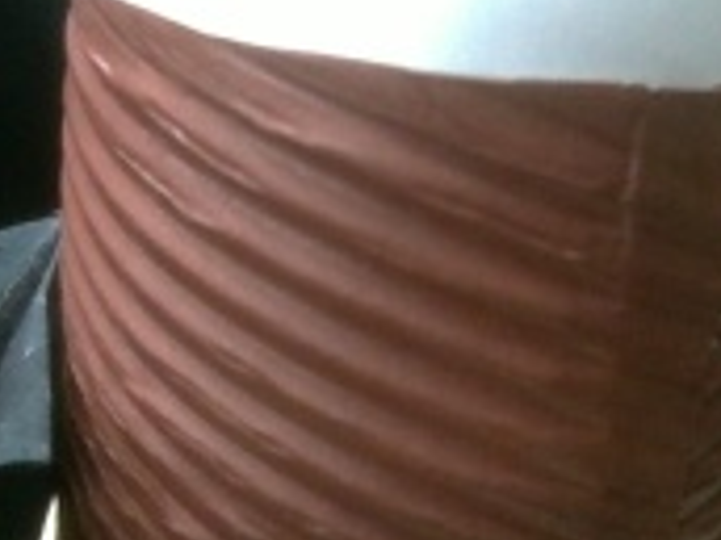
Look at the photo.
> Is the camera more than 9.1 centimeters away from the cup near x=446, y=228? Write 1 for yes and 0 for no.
0
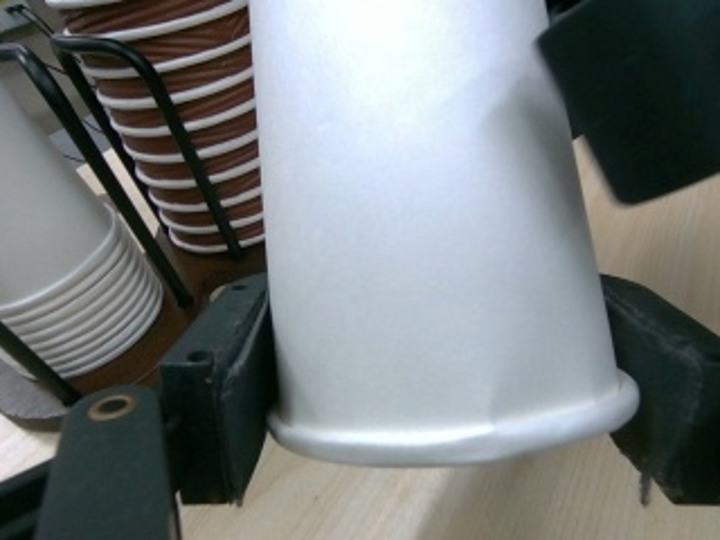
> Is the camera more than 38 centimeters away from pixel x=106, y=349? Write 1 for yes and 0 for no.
0
